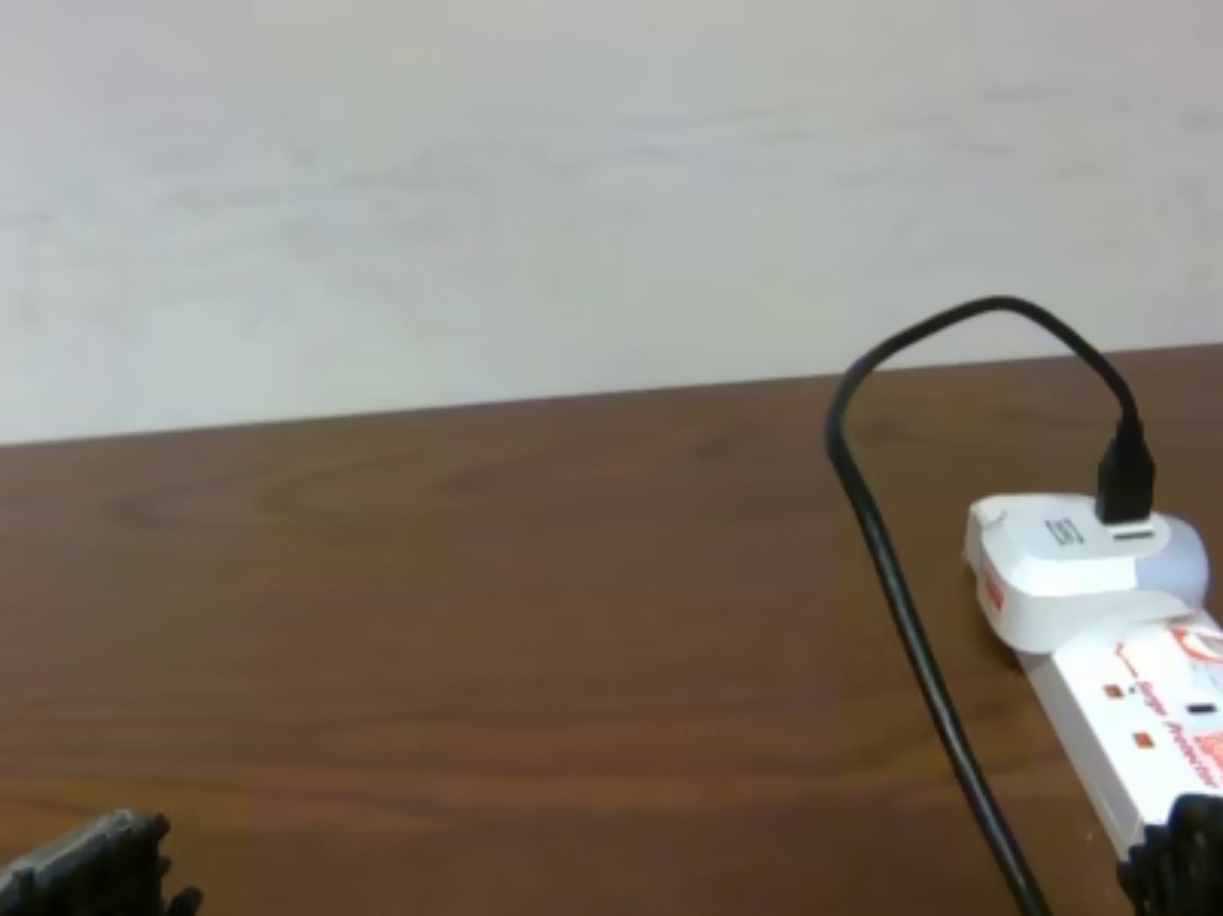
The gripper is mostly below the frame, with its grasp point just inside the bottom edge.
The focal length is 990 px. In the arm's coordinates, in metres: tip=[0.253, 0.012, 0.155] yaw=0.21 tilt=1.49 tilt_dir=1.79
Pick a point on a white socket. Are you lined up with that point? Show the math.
White socket: at (1206, 716)
Going straight down, the gripper lands: below the picture
Error right in the picture ≈ 0.159 m
Error up in the picture ≈ 0.173 m
Picture right, in the arm's axes = (cos(yaw), sin(yaw)) = (cos(0.21), sin(0.21)) = (0.978, 0.208)
Picture up, in the arm's axes = (-sin(yaw), cos(yaw)) = (-0.208, 0.978)
Move = error right × picture right + error up × picture up = 0.159 × (0.978, 0.208) + 0.173 × (-0.208, 0.978) = (0.120, 0.202) m
New position = tip + move = (0.253, 0.012) + (0.120, 0.202) = (0.373, 0.214) m
Length of the move = √(0.120² + 0.202²) = 0.235 m
Lined up (within 0.02 m)? 0.235 ≥ 0.02, so no
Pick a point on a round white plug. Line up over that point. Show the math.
Round white plug: at (1084, 555)
Going straight down, the gripper lands: below the picture
Error right in the picture ≈ 0.138 m
Error up in the picture ≈ 0.219 m
Picture right, in the arm's axes = (cos(yaw), sin(yaw)) = (cos(0.21), sin(0.21)) = (0.978, 0.208)
Picture up, in the arm's axes = (-sin(yaw), cos(yaw)) = (-0.208, 0.978)
Move = error right × picture right + error up × picture up = 0.138 × (0.978, 0.208) + 0.219 × (-0.208, 0.978) = (0.089, 0.243) m
New position = tip + move = (0.253, 0.012) + (0.089, 0.243) = (0.342, 0.255) m
Length of the move = √(0.089² + 0.243²) = 0.259 m
Lined up before moving (within 0.02 m)? 0.259 ≥ 0.02, so no
